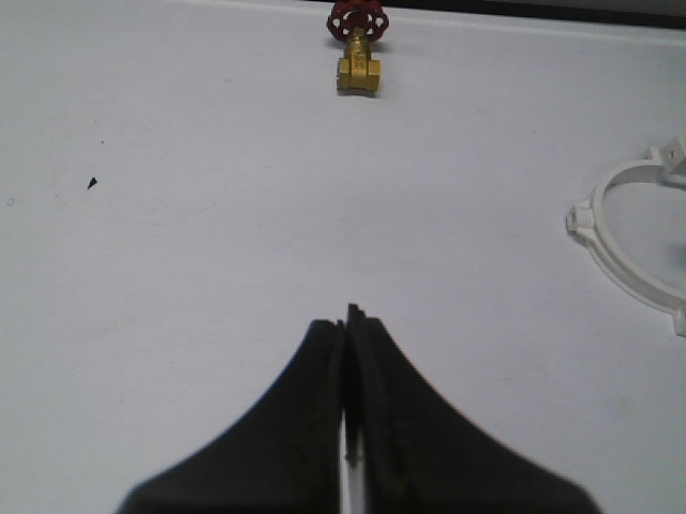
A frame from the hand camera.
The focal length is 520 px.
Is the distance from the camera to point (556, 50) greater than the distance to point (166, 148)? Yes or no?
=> yes
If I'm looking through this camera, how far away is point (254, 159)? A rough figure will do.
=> about 0.40 metres
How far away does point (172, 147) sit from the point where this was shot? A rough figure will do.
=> about 0.39 metres
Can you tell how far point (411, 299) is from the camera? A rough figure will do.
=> about 0.34 metres
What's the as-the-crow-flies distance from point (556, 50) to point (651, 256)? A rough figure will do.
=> about 0.22 metres
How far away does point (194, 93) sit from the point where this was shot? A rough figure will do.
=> about 0.43 metres
